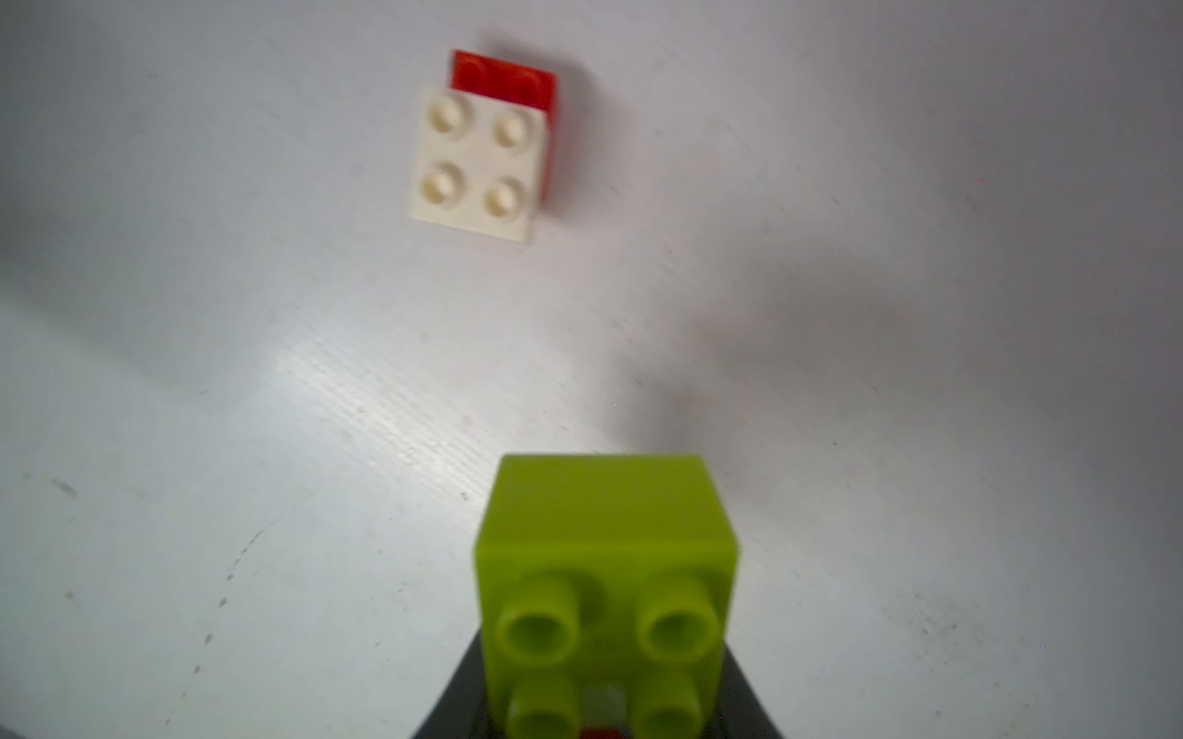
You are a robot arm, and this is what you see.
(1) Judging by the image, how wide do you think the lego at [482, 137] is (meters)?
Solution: 0.032 m.
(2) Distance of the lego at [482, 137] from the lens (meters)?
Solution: 0.107 m.
